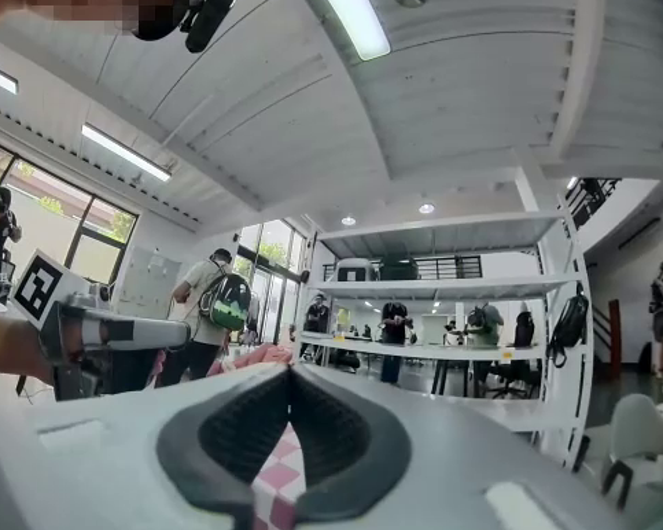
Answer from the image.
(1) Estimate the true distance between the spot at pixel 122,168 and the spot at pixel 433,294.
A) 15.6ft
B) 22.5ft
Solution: A)
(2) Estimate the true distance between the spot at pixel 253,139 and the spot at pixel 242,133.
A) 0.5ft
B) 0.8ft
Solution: A)
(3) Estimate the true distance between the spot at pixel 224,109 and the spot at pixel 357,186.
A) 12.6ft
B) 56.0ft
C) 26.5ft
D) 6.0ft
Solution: D)
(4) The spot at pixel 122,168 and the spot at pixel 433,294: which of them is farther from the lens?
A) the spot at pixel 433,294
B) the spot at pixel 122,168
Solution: B)
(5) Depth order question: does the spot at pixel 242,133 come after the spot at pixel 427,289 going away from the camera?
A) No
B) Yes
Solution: B)
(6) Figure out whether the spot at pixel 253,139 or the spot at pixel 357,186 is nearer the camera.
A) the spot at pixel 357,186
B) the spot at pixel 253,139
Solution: B)
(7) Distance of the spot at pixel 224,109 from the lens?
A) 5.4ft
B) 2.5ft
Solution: A)
